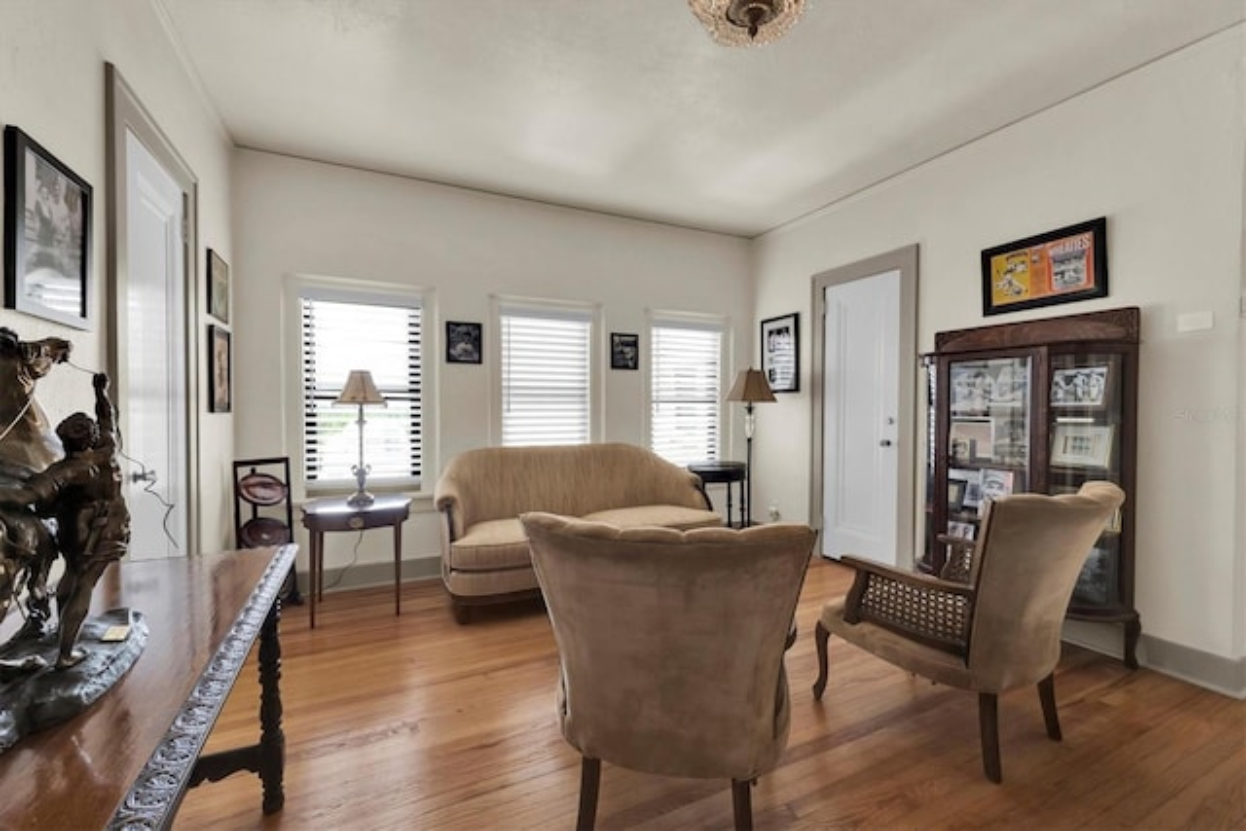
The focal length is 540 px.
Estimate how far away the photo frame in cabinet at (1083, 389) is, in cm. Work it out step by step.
Endpoints: (1050, 387), (1107, 387)
Physical size: about 27.5 cm
Size in the image = 1107 - 1050 = 57 px
Depth = focal length * physical size / size in the image = 540 * 27.5 / 57 = 260.5 cm
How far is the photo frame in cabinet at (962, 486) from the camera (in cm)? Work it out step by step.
Endpoints: (960, 468), (960, 508)
Physical size: about 22.3 cm
Size in the image = 508 - 468 = 40 px
Depth = focal length * physical size / size in the image = 540 * 22.3 / 40 = 301.1 cm
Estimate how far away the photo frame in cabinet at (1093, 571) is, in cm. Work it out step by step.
Endpoints: (1097, 544), (1097, 605)
Physical size: about 29.9 cm
Size in the image = 605 - 544 = 61 px
Depth = focal length * physical size / size in the image = 540 * 29.9 / 61 = 264.7 cm
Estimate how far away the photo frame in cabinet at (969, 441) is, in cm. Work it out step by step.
Endpoints: (949, 439), (994, 439)
Physical size: about 25.4 cm
Size in the image = 994 - 949 = 45 px
Depth = focal length * physical size / size in the image = 540 * 25.4 / 45 = 304.8 cm
